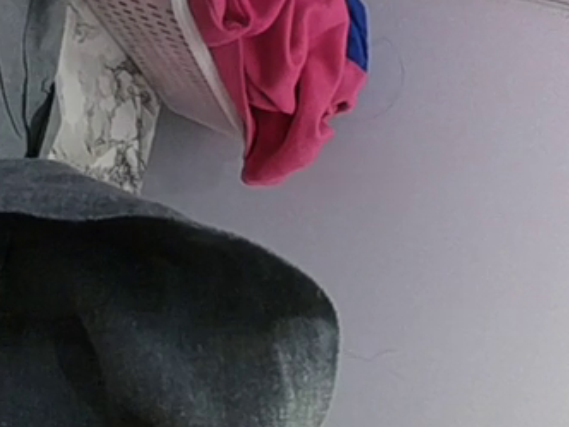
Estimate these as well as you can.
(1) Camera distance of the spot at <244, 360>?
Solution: 10.0cm
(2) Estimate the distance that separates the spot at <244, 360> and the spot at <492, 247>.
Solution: 54.1cm
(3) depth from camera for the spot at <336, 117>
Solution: 62.7cm
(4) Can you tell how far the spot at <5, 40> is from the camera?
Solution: 29.7cm
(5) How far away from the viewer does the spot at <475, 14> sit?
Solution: 63.3cm
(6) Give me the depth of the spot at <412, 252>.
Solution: 59.7cm
